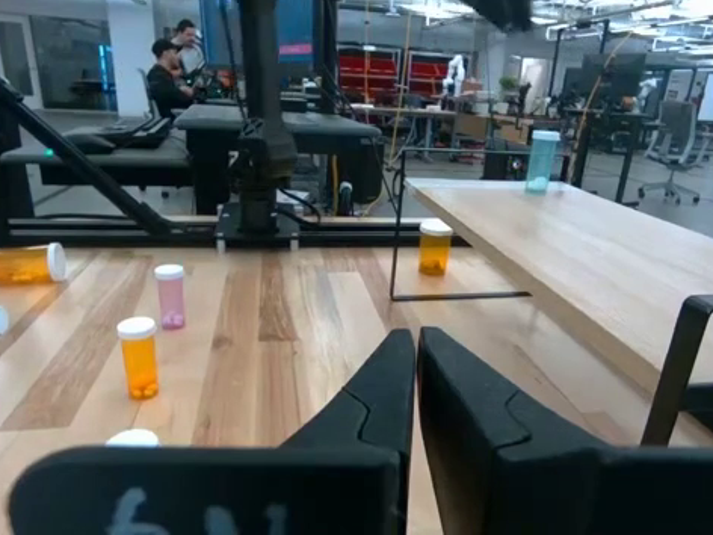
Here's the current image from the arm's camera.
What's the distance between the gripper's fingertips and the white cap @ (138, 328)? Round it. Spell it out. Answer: thirty-two centimetres
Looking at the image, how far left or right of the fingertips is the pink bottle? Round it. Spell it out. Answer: twenty-one centimetres left
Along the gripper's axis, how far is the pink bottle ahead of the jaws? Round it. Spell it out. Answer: thirty-four centimetres
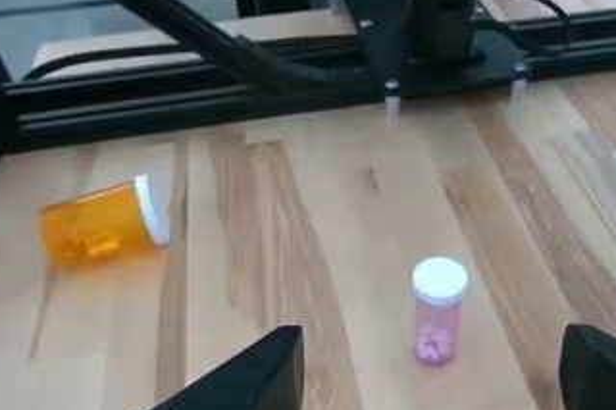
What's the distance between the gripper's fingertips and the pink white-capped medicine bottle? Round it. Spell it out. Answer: nineteen centimetres
